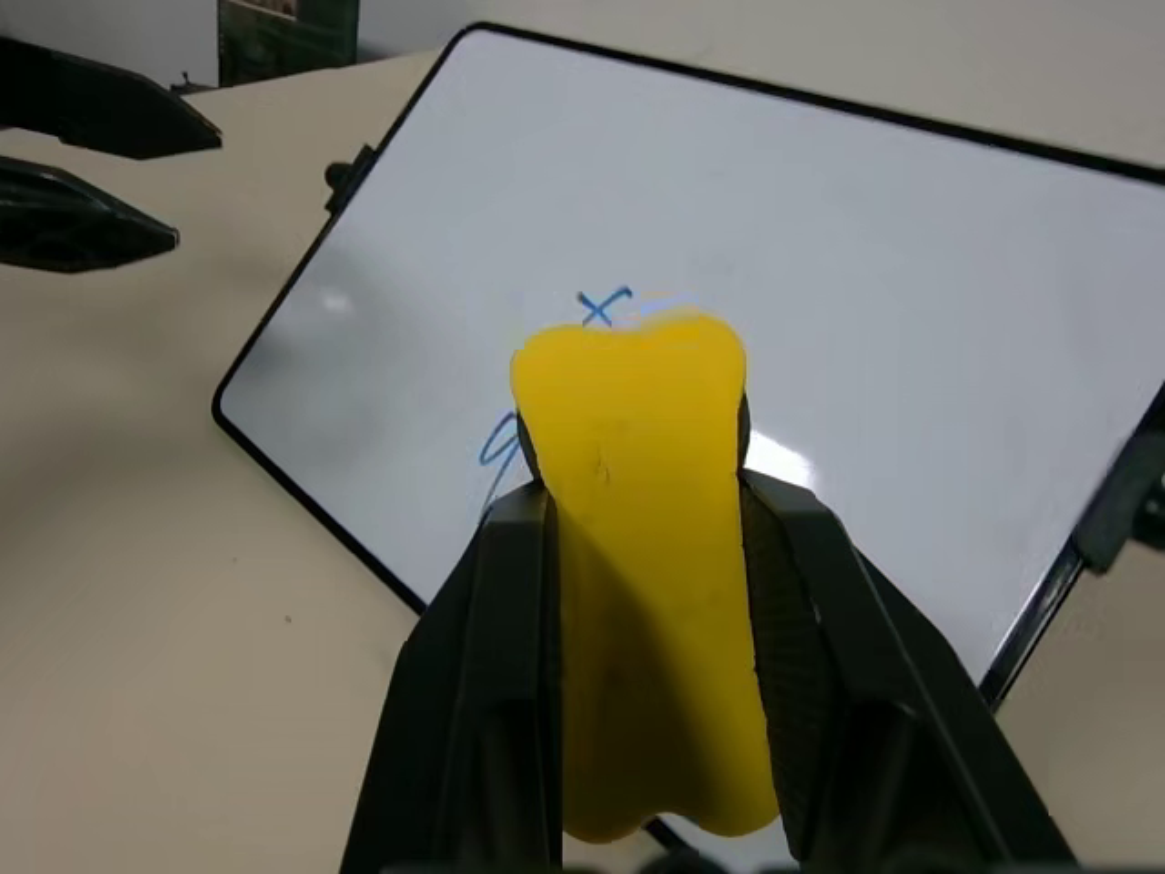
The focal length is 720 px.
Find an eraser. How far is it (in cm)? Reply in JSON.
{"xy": [639, 528], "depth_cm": 9.1}
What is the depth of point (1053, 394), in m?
0.164
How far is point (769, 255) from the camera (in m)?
0.208
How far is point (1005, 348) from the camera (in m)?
0.171
